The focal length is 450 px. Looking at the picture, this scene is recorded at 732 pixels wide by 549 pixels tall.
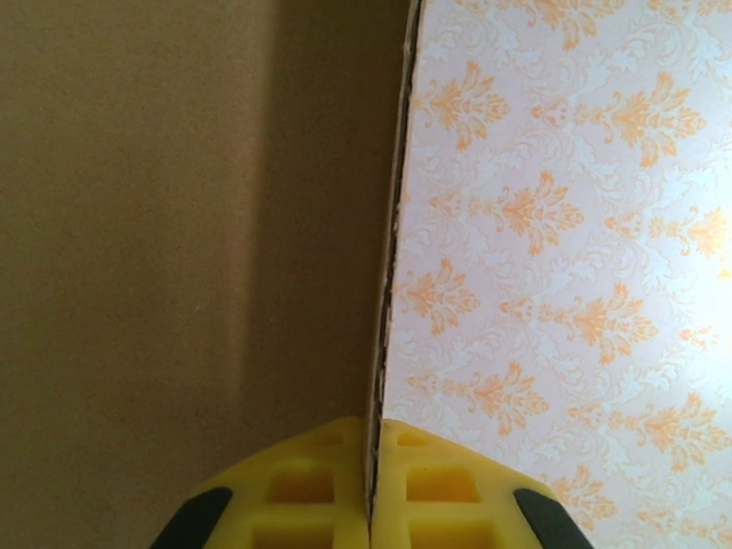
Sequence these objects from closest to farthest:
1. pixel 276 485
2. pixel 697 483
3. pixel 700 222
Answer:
pixel 276 485 → pixel 700 222 → pixel 697 483

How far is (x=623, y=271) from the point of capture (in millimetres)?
314

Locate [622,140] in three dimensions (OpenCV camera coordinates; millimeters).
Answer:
(172, -89, 302)

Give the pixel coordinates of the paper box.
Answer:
(173, 229)

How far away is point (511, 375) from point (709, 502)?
0.17 metres

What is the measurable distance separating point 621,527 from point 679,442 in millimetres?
82

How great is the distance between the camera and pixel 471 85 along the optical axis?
318 mm

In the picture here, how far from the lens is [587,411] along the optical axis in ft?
1.09

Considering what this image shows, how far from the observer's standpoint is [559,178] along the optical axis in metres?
0.32

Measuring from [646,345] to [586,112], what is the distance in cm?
17.1

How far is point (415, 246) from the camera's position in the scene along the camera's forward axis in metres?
0.34

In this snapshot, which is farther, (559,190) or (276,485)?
(559,190)

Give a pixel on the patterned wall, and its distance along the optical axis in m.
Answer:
(572, 229), 0.318 m

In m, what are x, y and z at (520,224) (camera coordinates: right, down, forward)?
(0.109, -0.034, 0.325)

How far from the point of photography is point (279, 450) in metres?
0.07

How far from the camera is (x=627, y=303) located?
0.32 metres

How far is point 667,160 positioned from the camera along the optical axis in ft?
0.98

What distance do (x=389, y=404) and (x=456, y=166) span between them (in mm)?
196
